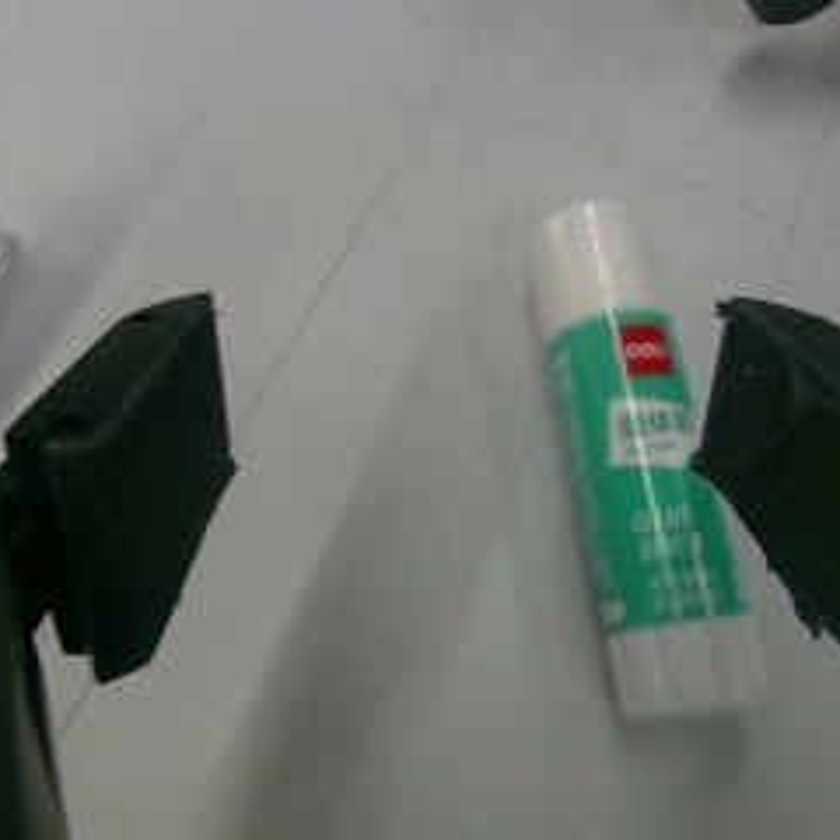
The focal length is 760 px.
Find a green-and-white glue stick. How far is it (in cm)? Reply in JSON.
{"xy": [670, 603], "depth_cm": 12.7}
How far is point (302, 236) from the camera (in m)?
0.178
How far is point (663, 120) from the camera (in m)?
0.192
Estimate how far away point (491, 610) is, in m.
0.150
